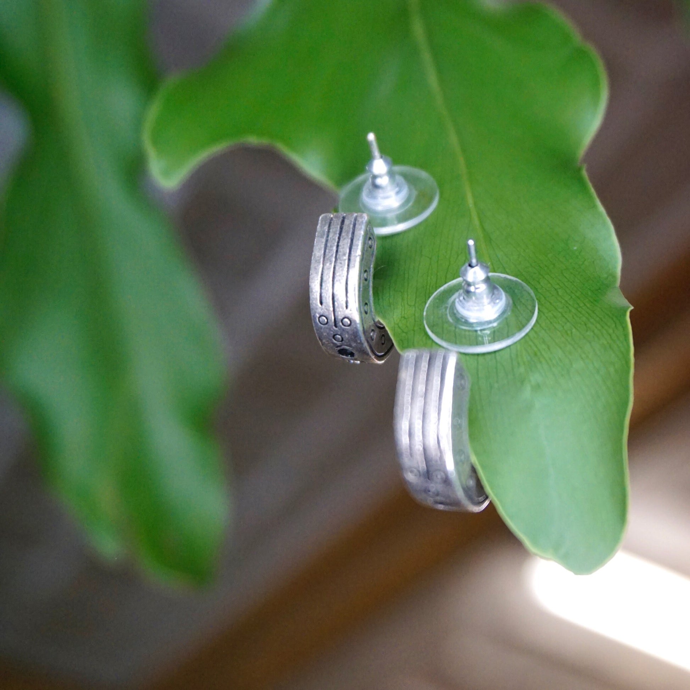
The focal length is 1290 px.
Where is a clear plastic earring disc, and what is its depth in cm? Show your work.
Position in the image: (481, 331)
Opposite edges: (424, 326), (536, 309)
Size in the image = √((536 - 424)² + (326 - 309)²) = 113 px
Real size ≈ 1.1 cm
Depth = focal length × real size / size in the image = 1290 × 1.1 / 113 = 12.6 cm
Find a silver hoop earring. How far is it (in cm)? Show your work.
Position in the image: (436, 431)
Opposite edges: (422, 350), (448, 510)
Size in the image = √((448 - 422)² + (510 - 350)²) = 162 px
Real size ≈ 1.5 cm
Depth = focal length × real size / size in the image = 1290 × 1.5 / 162 = 11.9 cm
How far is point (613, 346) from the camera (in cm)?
12.2
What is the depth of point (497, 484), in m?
0.118
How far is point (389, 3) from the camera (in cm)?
16.1
